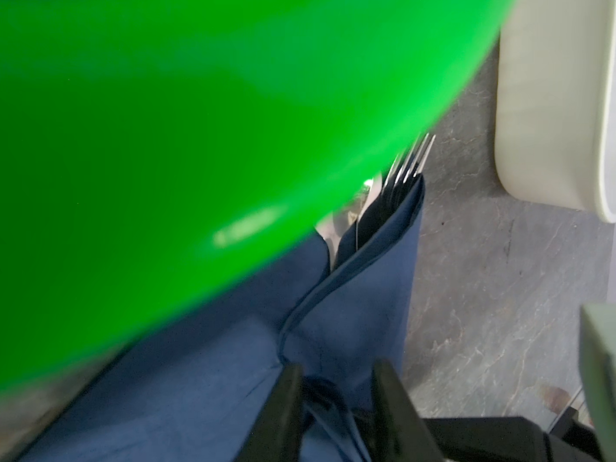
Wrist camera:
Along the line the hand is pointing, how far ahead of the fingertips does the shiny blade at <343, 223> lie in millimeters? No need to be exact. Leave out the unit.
64
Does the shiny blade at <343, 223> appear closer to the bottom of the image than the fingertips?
no
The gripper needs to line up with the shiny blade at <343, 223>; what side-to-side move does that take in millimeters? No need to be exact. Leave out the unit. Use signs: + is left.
-7
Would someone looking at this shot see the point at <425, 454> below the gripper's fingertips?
yes
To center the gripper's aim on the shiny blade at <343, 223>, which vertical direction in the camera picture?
up
